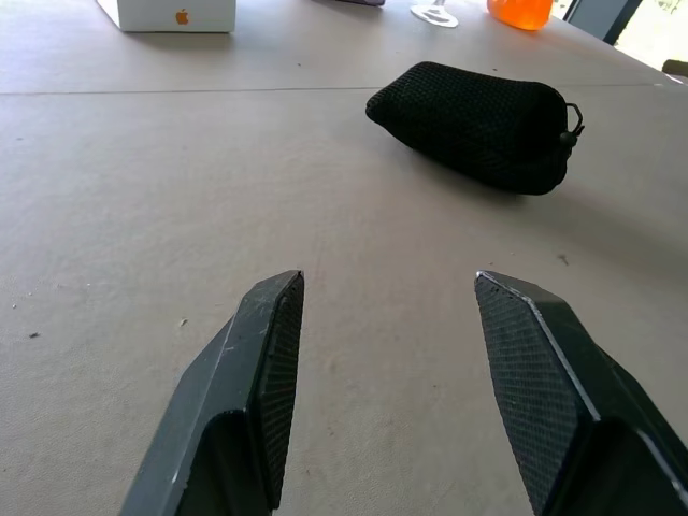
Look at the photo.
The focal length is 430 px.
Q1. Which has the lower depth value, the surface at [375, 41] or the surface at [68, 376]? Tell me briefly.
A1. The surface at [68, 376].

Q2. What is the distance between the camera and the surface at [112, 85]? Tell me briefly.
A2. Approximately 26.0 cm.

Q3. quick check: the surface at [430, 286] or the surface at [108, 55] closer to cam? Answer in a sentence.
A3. The surface at [430, 286] is closer to the camera.

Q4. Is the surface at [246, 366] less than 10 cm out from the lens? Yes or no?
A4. yes

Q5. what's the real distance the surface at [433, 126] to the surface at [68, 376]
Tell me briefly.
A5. Around 22.0 cm, point to point.

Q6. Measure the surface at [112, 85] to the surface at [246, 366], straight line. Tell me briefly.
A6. Somewhere around 26.5 cm.

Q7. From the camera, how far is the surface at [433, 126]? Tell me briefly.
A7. Estimated at 25.4 cm.

